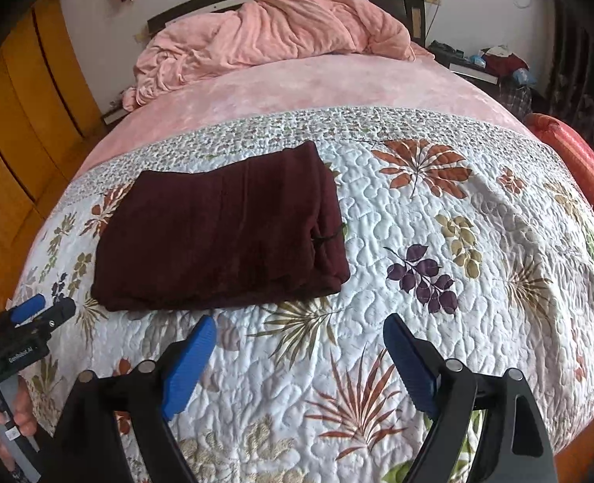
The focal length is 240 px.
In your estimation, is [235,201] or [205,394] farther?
[235,201]

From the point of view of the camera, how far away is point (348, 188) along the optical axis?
0.323m

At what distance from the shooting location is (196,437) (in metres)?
0.163

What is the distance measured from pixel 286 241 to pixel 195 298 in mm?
99

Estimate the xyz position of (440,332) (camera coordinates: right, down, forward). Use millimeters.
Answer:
(142, 89, 197)

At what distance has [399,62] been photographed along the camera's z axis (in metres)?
0.800

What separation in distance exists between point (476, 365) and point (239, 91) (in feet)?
2.876

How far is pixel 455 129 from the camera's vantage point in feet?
1.312

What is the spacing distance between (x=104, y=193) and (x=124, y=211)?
30.0cm

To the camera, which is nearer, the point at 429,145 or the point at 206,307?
the point at 206,307

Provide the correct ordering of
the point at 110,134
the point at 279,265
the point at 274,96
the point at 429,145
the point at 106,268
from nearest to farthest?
the point at 279,265, the point at 106,268, the point at 429,145, the point at 274,96, the point at 110,134

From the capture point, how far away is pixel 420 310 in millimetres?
215

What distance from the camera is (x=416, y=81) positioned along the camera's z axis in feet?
2.006

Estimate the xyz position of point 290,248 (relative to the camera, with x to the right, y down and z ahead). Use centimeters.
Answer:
(-0.5, 0.6, 19.0)

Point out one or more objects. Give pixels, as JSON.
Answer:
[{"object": "orange bolster", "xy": [571, 159]}]

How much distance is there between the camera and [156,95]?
91.1cm

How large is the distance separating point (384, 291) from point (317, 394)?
12.3 cm

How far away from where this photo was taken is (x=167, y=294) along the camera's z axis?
0.647 feet
